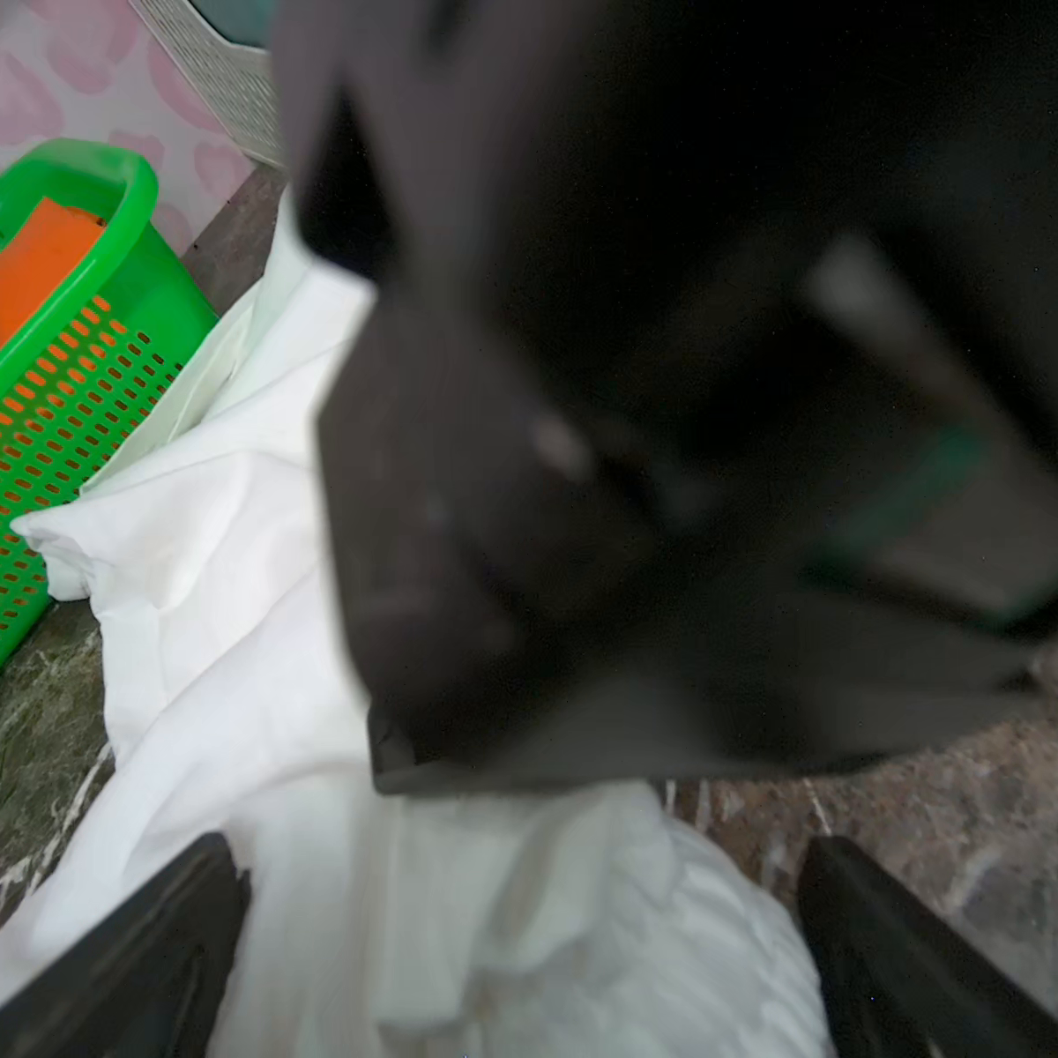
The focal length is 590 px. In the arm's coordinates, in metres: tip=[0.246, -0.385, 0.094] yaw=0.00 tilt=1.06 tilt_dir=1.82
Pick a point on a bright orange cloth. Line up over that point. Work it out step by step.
Bright orange cloth: at (7, 292)
Spot straight below the gripper: (647, 878)
Error right in the picture ≈ -0.273 m
Error up in the picture ≈ 0.243 m
Picture right, in the arm's axes = (cos(yaw), sin(yaw)) = (cos(0.00), sin(0.00)) = (1.000, 0.000)
Picture up, in the arm's axes = (-sin(yaw), cos(yaw)) = (0.000, 1.000)
Move = error right × picture right + error up × picture up = -0.273 × (1.000, 0.000) + 0.243 × (0.000, 1.000) = (-0.273, 0.243) m
Target = tip + move = (0.246, -0.385) + (-0.273, 0.243) = (-0.027, -0.142) m
Distance to move = √((-0.273)² + 0.243²) = 0.365 m
Lined up to begin with (within 0.02 m)? 0.365 ≥ 0.02, so no
